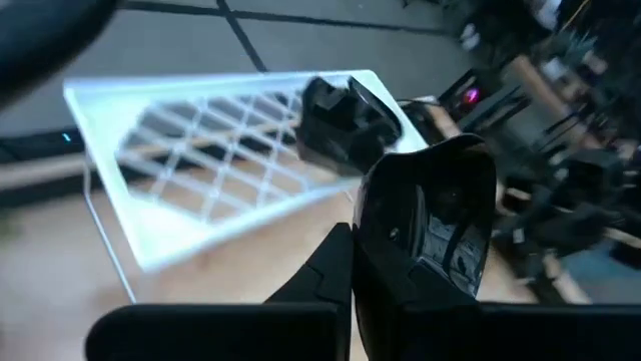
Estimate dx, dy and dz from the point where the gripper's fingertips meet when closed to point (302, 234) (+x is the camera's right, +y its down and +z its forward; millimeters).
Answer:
(-36, 48, 324)

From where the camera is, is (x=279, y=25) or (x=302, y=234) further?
(x=279, y=25)

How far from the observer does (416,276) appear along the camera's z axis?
0.225ft

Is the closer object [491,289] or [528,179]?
[528,179]

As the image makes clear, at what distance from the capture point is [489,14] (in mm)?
3785

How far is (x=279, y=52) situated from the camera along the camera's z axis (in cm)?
206.3

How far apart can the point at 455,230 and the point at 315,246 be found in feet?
0.987

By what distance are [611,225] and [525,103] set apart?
2.595 m

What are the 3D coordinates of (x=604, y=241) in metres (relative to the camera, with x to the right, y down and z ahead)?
(0.357, 0.073, 0.407)

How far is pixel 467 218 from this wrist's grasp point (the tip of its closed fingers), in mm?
71

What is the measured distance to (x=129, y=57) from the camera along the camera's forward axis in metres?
1.474

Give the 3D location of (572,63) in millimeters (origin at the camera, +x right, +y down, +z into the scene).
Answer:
(1462, -702, 1878)

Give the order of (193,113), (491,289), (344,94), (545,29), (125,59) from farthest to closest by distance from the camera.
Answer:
(545,29), (125,59), (491,289), (344,94), (193,113)

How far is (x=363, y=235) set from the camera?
0.094 metres

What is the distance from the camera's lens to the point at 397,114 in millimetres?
401

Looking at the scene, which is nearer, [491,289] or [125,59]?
[491,289]

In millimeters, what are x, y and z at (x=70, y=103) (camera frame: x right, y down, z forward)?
(-165, -52, 210)

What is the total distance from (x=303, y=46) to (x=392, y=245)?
2348mm

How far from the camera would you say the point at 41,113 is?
1151 millimetres

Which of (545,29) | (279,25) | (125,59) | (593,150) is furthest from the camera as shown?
(545,29)

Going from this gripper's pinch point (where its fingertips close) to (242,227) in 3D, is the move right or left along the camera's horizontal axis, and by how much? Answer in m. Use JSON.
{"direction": "left", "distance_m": 0.067}

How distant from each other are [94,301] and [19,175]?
0.136m

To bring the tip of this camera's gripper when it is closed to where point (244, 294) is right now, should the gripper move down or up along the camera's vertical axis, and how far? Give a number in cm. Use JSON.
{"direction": "down", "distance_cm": 10.2}

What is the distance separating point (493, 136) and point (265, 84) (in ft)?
9.024

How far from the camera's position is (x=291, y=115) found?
0.331m

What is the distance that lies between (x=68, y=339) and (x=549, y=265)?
0.773m

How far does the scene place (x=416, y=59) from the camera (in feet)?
10.089
